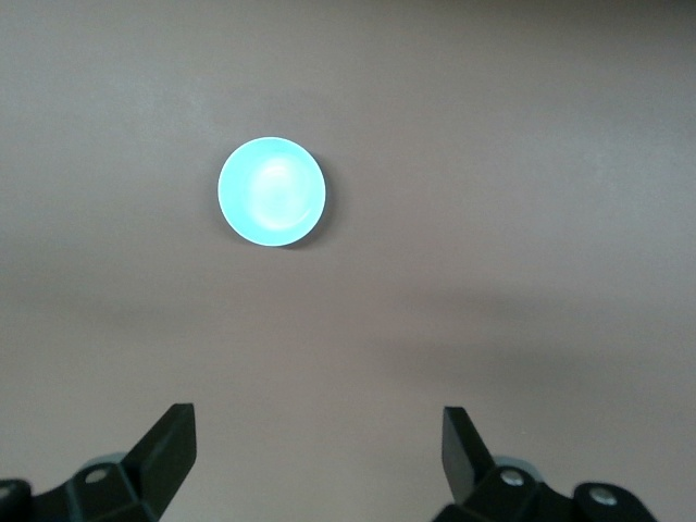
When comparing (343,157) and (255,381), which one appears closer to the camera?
(343,157)

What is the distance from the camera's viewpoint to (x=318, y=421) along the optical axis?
0.55m

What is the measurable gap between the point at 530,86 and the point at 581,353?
0.34 meters

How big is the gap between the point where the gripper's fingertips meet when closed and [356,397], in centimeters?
40.1

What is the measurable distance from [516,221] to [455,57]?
0.21 metres

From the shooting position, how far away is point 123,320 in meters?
0.53

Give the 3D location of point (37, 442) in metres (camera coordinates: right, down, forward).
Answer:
(-0.422, 0.242, 0.562)

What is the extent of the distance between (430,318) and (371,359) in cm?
9.2

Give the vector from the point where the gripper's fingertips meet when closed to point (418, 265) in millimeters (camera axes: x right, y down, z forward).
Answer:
(94, -56, 358)

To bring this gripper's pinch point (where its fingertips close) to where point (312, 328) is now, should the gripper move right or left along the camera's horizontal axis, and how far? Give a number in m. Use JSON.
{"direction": "left", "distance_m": 0.037}

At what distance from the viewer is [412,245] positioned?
518mm

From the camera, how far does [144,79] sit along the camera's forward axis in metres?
0.49

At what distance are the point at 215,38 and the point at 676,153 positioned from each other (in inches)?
22.12

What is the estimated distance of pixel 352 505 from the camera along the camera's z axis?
57.2 cm

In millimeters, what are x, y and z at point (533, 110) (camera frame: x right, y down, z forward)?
(215, -180, 492)

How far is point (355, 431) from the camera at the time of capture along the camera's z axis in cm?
55.5

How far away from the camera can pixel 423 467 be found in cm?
56.2

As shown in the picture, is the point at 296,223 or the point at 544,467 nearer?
the point at 296,223

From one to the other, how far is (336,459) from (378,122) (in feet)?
1.44

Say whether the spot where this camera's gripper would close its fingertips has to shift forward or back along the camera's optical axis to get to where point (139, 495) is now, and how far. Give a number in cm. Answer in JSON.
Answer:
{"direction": "back", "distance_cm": 5.3}

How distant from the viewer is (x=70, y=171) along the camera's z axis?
1.656ft

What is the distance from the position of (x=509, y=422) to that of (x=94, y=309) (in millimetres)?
557

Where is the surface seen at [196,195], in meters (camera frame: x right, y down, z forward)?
(-0.188, -0.082, 0.510)

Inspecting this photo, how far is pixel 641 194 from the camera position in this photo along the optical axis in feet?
1.66
